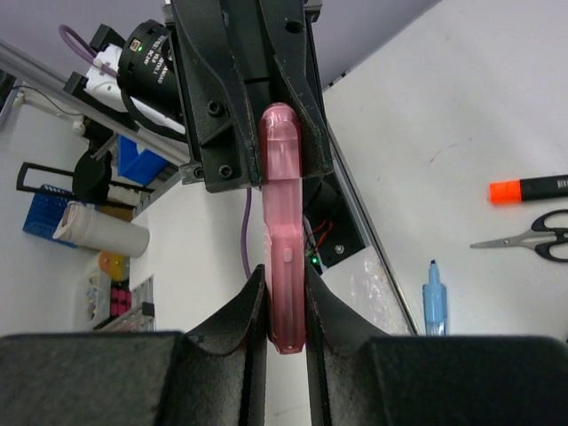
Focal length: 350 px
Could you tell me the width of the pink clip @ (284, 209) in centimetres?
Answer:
1.3 cm
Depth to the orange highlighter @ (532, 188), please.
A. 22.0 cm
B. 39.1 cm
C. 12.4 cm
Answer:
B. 39.1 cm
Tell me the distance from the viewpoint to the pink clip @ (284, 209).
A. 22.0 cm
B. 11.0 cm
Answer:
B. 11.0 cm
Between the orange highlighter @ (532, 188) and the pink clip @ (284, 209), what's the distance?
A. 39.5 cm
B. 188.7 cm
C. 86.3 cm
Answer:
A. 39.5 cm
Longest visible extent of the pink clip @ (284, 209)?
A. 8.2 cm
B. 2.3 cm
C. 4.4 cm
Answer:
A. 8.2 cm
